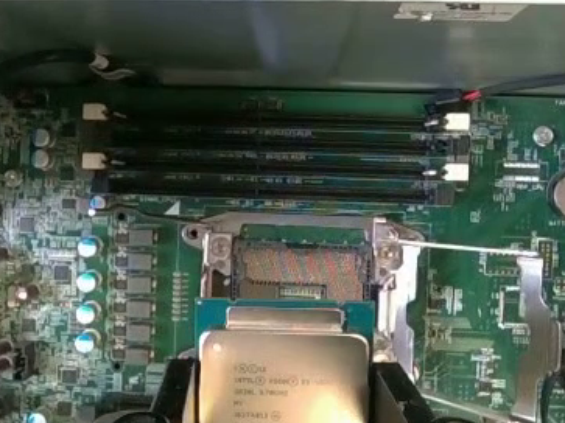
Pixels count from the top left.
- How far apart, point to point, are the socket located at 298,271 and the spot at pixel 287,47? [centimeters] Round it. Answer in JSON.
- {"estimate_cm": 10}
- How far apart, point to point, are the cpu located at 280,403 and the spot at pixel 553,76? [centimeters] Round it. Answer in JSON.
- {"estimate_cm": 17}
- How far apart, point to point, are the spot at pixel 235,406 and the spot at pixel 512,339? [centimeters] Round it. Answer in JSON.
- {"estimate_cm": 17}
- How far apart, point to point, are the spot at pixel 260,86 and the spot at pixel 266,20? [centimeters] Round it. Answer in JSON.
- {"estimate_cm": 9}
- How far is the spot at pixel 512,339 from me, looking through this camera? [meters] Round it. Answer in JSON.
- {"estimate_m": 0.27}
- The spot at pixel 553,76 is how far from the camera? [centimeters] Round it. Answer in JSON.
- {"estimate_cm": 23}
